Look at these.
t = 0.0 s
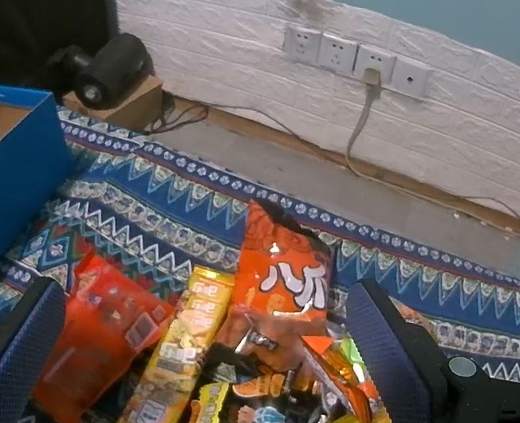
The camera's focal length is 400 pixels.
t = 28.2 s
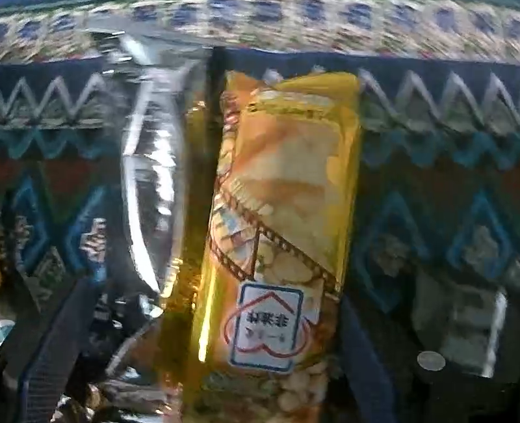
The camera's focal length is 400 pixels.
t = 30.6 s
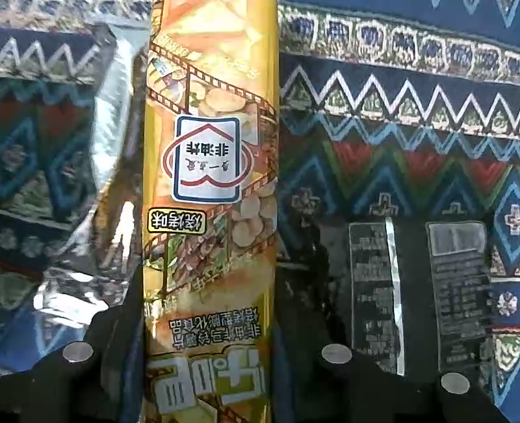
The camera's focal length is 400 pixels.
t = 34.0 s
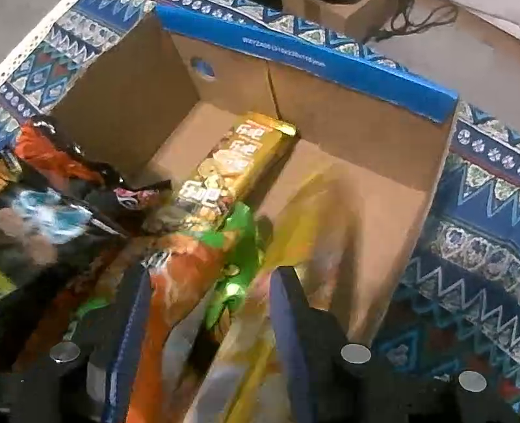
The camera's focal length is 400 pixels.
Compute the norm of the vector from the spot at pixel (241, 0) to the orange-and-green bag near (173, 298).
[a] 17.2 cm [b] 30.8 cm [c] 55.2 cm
b
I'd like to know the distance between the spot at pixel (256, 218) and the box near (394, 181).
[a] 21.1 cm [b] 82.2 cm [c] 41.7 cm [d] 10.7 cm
d
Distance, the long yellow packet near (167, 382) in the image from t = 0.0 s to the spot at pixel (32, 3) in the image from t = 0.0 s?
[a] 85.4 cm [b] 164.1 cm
a
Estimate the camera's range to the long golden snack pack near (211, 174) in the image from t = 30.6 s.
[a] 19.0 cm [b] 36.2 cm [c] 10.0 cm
c
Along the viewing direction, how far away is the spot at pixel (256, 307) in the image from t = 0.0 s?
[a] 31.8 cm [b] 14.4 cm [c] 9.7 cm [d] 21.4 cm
a
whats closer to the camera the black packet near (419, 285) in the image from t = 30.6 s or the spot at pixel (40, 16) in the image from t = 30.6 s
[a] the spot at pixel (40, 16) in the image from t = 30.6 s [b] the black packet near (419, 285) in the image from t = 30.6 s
b
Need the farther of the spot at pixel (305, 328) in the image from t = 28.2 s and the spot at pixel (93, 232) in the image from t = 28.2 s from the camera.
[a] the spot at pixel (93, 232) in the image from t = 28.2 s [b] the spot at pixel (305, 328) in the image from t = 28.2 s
a
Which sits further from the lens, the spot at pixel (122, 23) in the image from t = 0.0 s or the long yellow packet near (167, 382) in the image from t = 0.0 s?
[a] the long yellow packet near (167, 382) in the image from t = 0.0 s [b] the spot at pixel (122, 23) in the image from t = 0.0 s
b
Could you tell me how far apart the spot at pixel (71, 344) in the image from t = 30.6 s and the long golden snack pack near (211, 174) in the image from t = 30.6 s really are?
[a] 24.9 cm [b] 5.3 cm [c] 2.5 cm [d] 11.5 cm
b
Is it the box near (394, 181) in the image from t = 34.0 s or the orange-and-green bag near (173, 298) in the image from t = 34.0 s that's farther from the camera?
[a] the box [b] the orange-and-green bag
a
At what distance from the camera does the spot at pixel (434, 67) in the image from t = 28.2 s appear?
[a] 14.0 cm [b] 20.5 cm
a
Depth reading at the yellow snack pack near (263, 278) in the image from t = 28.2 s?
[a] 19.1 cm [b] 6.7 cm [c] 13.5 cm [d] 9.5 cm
d
